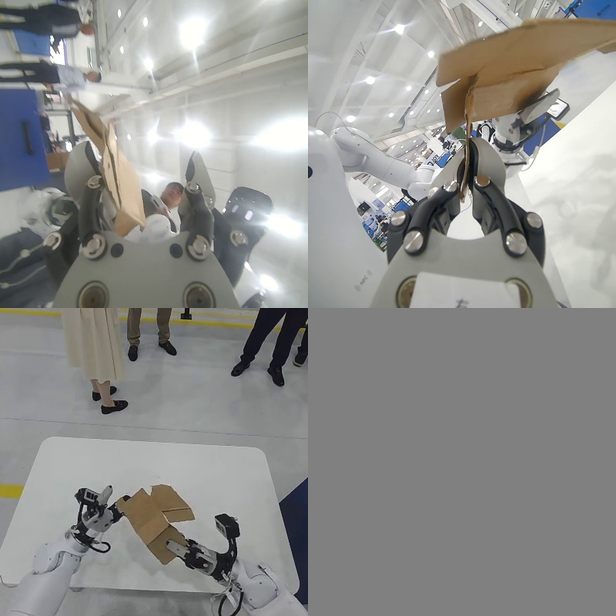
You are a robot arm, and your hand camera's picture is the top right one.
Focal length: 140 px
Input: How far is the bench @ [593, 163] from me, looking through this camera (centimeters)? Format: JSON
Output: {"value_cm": 35.8}
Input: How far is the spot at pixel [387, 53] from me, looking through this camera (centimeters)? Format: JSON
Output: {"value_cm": 379.4}
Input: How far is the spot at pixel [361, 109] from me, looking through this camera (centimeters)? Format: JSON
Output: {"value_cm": 455.2}
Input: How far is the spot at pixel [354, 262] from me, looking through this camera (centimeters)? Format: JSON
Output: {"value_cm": 25.9}
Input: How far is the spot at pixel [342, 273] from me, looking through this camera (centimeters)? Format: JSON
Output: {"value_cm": 23.5}
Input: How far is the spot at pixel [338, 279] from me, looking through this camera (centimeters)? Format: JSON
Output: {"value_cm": 22.6}
